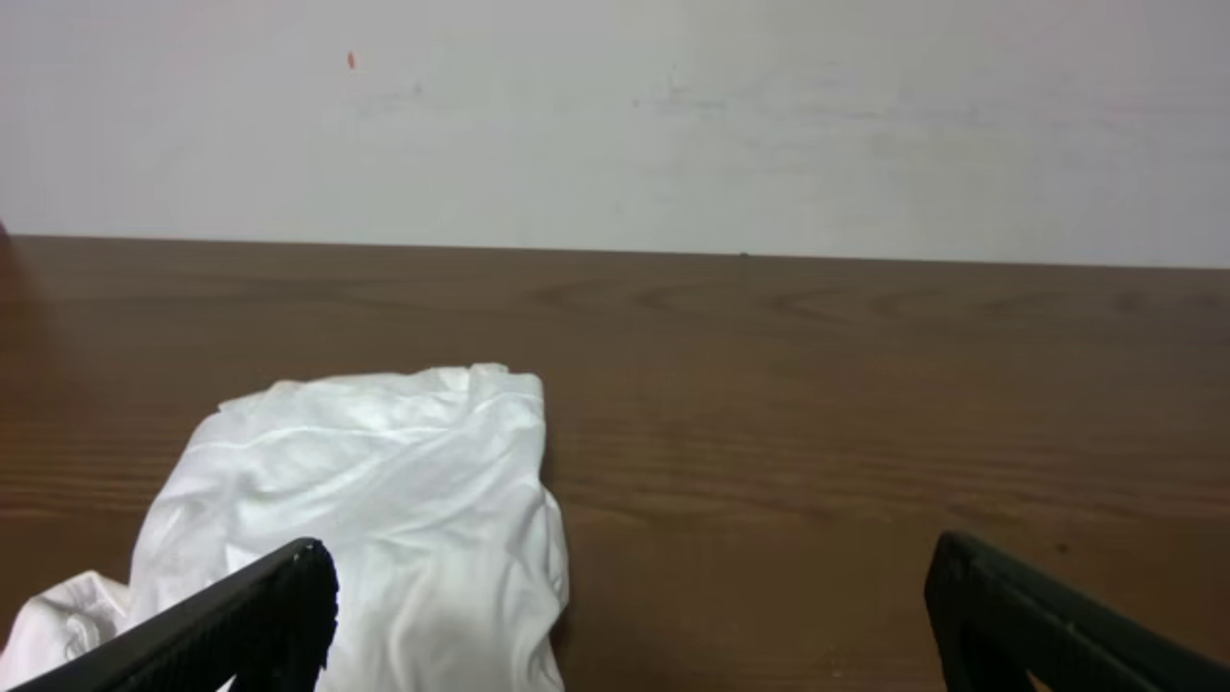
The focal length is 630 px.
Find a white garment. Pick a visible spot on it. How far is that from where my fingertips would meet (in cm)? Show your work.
Where the fingertips would meet: at (613, 567), depth ≈ 9.5 cm
White garment: at (369, 462), depth ≈ 28.0 cm
Forward = object depth - fingertip depth = 28.0 - 9.5 = 18.5 cm
Right of the fingertips ≈ -11.1 cm
Down from the fingertips ≈ 1.8 cm
Distance = sqrt(forward^2 + right^2 + down^2) = sqrt(18.5^2 + (-11.1)^2 + 1.8^2) = 21.6 cm
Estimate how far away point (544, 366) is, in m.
0.441
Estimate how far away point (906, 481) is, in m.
0.356
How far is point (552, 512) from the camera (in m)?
0.259
